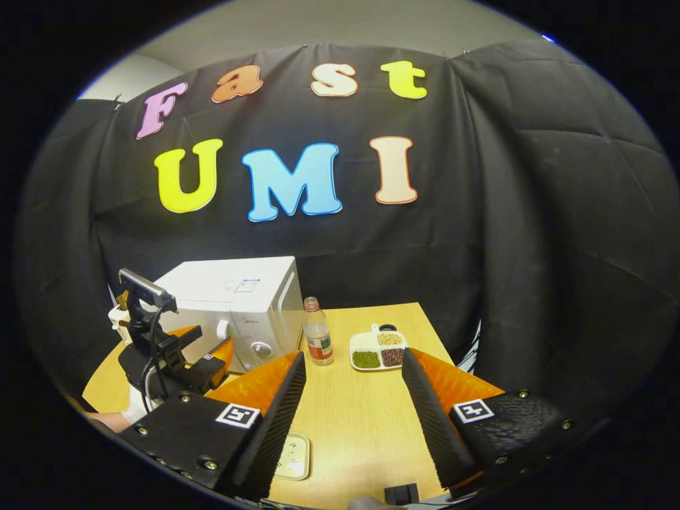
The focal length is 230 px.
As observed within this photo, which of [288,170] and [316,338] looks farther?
[288,170]

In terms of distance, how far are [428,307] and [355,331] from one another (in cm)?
42.2

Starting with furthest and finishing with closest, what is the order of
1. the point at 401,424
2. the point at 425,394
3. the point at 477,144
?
the point at 477,144
the point at 401,424
the point at 425,394

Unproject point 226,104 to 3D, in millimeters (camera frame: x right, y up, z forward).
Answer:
(-474, 700, 645)

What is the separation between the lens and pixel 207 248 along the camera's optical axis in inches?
31.50

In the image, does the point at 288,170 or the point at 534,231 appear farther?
the point at 288,170

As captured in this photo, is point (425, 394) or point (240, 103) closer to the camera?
point (425, 394)

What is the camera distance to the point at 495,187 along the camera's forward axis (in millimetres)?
609

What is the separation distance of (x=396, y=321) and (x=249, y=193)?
719 mm

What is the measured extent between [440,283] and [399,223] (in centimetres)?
33.7

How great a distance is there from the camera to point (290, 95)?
66.5 centimetres

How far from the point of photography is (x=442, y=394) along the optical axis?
0.261 feet

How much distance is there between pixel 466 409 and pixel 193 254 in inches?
38.94

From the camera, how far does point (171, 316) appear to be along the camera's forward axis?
404 millimetres

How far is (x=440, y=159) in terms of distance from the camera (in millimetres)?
746

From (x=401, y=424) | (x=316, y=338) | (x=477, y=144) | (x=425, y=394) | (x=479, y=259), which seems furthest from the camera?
(x=479, y=259)

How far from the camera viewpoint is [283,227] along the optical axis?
804 millimetres

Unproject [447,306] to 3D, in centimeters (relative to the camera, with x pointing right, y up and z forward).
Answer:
(47.4, -25.7, 90.3)

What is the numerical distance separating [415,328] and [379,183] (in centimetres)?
57.5

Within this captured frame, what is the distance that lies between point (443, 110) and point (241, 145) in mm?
814

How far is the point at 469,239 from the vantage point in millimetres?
813

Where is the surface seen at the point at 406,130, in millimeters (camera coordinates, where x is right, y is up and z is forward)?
(246, 542, 722)

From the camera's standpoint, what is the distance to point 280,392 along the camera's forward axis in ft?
0.298
